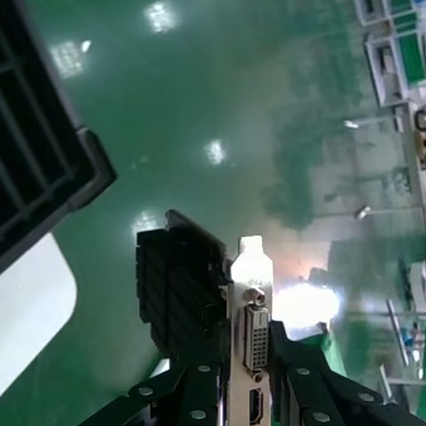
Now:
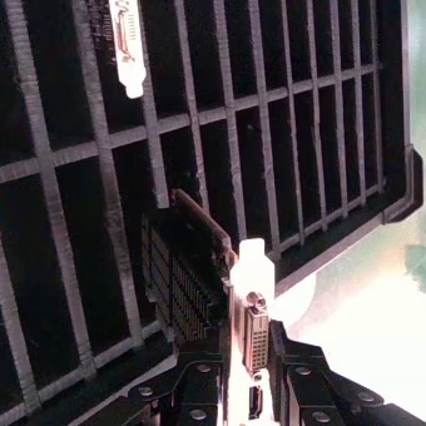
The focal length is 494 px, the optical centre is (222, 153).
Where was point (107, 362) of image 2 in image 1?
out of view
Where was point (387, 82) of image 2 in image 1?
[35, 73]
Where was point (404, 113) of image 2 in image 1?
[62, 99]
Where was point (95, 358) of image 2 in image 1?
out of view
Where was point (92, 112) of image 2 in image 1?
out of view
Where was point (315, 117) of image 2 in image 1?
out of view
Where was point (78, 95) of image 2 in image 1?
out of view
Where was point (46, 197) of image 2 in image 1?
out of view
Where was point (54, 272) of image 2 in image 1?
out of view
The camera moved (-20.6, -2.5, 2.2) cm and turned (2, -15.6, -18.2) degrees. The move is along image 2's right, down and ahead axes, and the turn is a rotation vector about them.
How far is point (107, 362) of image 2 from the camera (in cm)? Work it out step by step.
Match in image 1: out of view, so can't triangulate
Depth: about 32.7 cm
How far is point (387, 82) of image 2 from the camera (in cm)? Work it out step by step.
Match in image 1: (35, 73)
Lens distortion: small
Corrected for the turn = (35, 73) rotated by (-2, 15.6, 18.2) degrees = (205, 64)
Parallax in x = 205 - 387 = -182 px
Pixels from centre = 205 - 222 = -17 px
Depth = (focal length * move right - pixels from centre * move ahead) / parallax = (494 * (-20.6) - (-17) * 2.2) / (-182) = (-10176.4 - (-37.4)) / (-182) = -10139 / (-182) = 55.7 cm
